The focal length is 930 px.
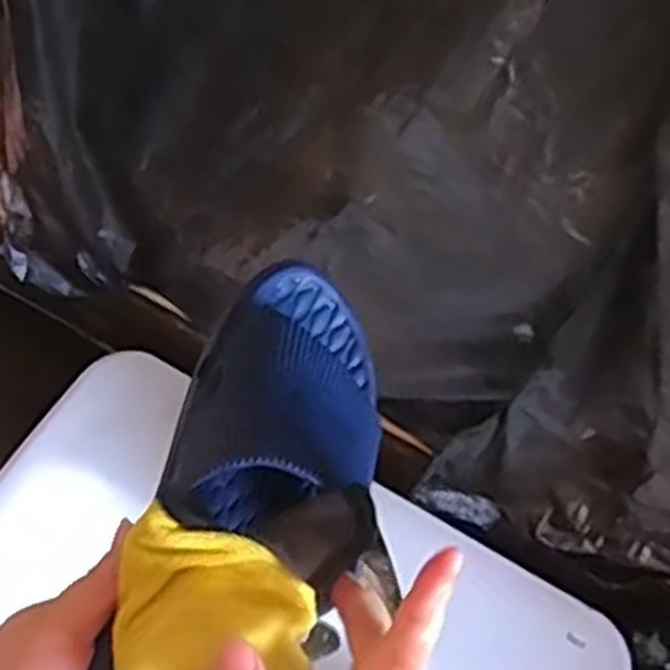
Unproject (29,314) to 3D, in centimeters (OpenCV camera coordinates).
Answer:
(-31.1, -2.2, 93.1)

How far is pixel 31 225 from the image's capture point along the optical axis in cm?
83.0

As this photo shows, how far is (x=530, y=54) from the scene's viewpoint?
0.483 meters

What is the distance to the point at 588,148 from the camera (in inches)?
19.79

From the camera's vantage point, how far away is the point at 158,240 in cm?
75.8

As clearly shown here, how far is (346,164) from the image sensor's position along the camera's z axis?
0.583 m

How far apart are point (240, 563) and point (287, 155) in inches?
13.03

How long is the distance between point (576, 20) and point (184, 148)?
29.6 cm

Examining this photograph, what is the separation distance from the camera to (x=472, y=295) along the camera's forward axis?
0.649 m

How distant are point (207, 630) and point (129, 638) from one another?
3.7 centimetres

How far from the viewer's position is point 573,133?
501 mm

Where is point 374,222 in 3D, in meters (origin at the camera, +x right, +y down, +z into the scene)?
(0.018, -0.063, 0.595)

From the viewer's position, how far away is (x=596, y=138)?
49.8 centimetres

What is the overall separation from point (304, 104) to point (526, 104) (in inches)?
5.74

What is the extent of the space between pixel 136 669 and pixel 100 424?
20.29 inches

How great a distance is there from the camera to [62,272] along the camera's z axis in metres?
0.857

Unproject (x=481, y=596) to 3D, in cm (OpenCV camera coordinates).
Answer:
(12.0, 22.2, 79.9)

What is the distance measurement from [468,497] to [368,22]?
1.477 feet
